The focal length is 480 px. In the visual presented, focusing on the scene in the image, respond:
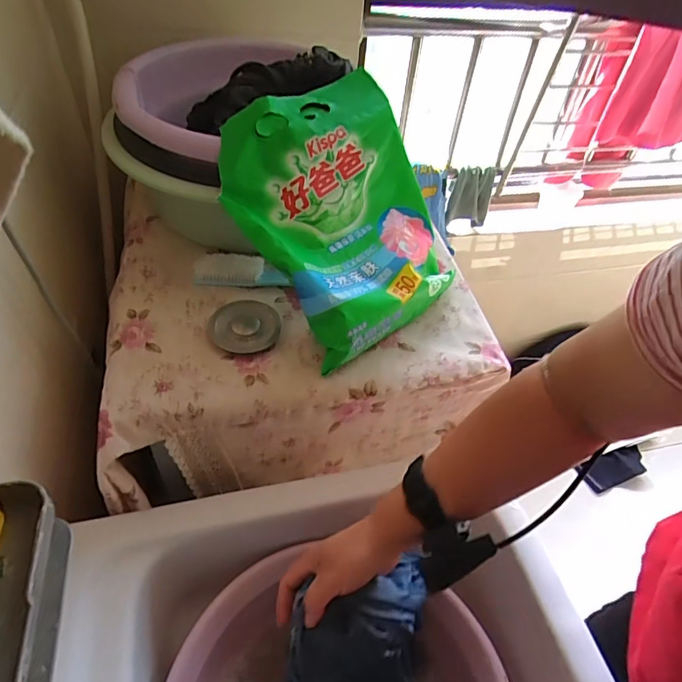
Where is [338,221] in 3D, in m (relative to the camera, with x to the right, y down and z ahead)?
(-0.003, -0.140, 0.569)

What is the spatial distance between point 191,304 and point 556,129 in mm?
920

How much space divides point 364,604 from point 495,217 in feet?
3.404

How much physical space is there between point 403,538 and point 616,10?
3.551 feet

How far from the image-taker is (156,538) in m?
0.497

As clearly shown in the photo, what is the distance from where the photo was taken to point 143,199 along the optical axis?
28.16 inches

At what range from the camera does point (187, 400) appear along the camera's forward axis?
0.496 meters

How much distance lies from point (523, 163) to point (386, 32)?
44.7cm

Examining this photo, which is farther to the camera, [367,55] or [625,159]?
[625,159]

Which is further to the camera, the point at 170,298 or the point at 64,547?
the point at 170,298

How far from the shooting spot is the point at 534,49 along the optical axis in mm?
917

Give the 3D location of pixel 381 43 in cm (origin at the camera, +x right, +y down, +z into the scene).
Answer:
(7.4, -54.8, 89.3)

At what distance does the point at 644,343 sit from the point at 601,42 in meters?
0.969

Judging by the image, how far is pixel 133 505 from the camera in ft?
1.743

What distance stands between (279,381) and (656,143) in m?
1.087

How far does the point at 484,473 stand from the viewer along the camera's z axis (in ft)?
1.437

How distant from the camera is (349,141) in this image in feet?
1.843

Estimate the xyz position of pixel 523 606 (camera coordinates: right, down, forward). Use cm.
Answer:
(21.3, 30.8, 56.3)

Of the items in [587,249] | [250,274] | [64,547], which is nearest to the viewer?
[64,547]

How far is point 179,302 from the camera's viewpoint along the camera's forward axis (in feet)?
1.930

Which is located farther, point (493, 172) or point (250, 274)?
point (493, 172)

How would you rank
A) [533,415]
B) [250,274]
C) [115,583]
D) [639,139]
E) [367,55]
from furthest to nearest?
[639,139]
[367,55]
[250,274]
[115,583]
[533,415]

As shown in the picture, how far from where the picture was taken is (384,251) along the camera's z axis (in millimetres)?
571
